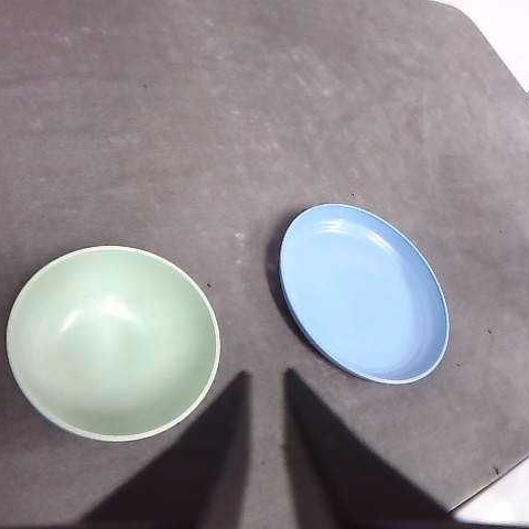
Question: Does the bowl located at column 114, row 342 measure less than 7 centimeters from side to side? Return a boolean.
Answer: false

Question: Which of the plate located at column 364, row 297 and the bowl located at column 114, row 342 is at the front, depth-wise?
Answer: the bowl

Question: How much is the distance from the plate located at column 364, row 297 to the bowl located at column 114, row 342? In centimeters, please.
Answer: 26.1 centimeters

